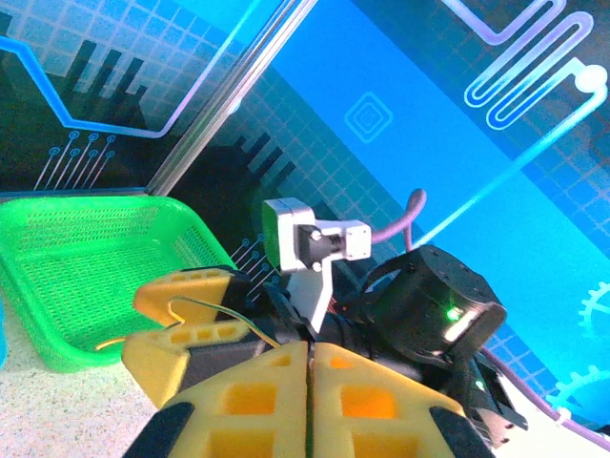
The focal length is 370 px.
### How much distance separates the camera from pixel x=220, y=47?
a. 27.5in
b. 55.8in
a. 27.5in

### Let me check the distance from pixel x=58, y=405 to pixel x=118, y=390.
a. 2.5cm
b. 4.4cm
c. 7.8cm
c. 7.8cm

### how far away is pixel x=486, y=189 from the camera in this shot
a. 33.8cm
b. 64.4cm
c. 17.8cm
b. 64.4cm

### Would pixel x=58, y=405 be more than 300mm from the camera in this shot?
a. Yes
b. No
a. Yes

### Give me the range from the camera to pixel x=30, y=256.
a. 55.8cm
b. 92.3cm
a. 55.8cm

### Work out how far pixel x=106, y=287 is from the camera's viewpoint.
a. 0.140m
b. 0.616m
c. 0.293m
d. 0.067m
b. 0.616m

